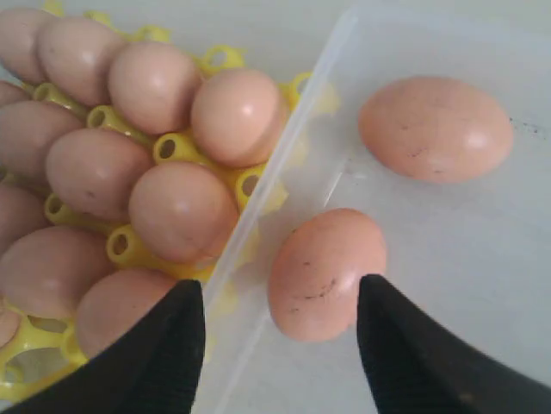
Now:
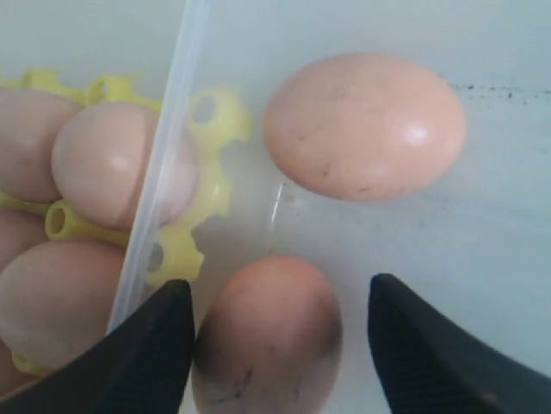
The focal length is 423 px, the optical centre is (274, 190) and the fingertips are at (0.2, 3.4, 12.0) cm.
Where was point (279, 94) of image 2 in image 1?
[381, 92]
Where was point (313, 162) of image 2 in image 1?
[407, 146]
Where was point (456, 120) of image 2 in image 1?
[508, 136]
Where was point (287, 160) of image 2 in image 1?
[380, 141]
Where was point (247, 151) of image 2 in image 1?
[329, 126]
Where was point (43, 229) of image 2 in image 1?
[150, 154]
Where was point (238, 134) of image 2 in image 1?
[330, 112]
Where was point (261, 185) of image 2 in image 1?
[330, 155]
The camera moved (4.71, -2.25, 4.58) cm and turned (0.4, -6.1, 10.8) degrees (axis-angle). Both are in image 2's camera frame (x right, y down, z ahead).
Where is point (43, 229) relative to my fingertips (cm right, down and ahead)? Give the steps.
Same point in image 1: (150, 154)
Lens distortion: small
Without the rotation = (150, 154) rotated by (-0.4, 6.1, -10.8) degrees = (193, 177)
Disparity in x = 193 - 43 = 150 px
Pixels from centre = 193 - 274 = -81 px
Depth = (focal length · move right - pixels from centre · move ahead) / disparity = (423 · 4.71 - (-81) · 4.58) / 150 = (1992.33 - (-370.98)) / 150 = 2363.31 / 150 = 15.8 cm
Right of the camera = (x - centre x) · depth / focal length = (43 - 274) · 15.8 / 423 = -8.6 cm
Down from the camera = (y - centre y) · depth / focal length = (229 - 190) · 15.8 / 423 = 1.5 cm
Offset = (right, down, depth) - fingertips = (-8.6, 1.5, 15.8) - (0.2, 3.4, 12.0) = (-8.8, -1.9, 3.8) cm
Is that point where the fingertips would close? no
